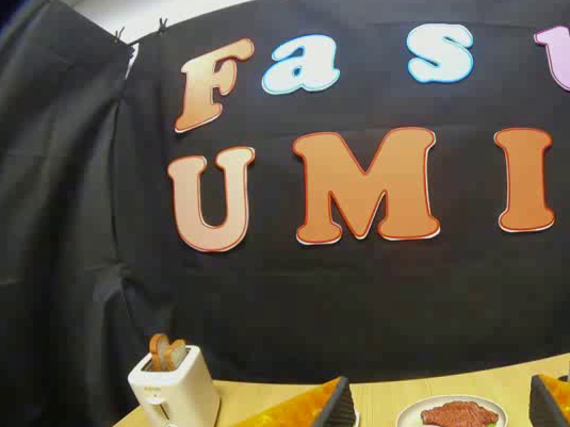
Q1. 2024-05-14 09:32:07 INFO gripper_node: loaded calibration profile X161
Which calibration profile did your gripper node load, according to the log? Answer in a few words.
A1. X161

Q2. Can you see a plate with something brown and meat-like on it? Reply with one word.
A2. Yes

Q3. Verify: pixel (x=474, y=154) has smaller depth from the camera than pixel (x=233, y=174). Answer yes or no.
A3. yes

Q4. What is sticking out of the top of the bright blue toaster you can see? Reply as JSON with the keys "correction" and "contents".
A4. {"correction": "The toaster is white, not bright blue.", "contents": "slices of bread"}

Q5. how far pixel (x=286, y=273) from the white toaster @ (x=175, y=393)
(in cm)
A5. Approximately 48.2 cm.

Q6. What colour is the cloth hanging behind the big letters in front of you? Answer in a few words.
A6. Black

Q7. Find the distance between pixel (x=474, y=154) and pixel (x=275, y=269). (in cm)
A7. Best guess: 62.4 cm.

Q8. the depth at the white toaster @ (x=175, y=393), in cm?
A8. Somewhere near 53.1 cm.

